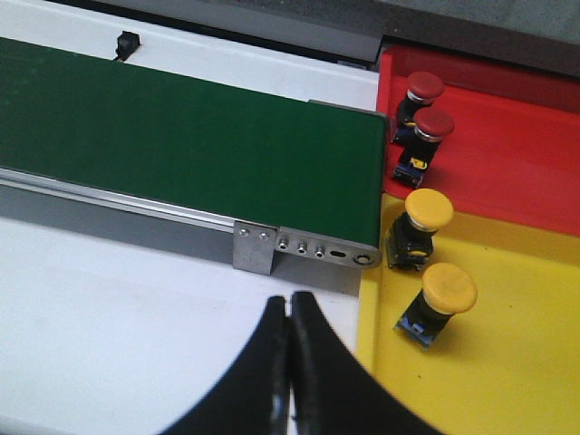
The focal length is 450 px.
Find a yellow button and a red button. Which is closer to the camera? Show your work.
Yellow button: at (449, 290), depth ≈ 30.4 cm
Red button: at (426, 85), depth ≈ 44.2 cm
Compare the depths: 30.4 < 44.2
Answer: yellow button
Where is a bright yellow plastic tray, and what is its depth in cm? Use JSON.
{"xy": [500, 371], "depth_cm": 35.0}
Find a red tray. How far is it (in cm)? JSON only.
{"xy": [506, 163], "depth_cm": 49.4}
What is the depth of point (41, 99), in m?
0.384
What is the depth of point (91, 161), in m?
0.348
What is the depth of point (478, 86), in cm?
56.3
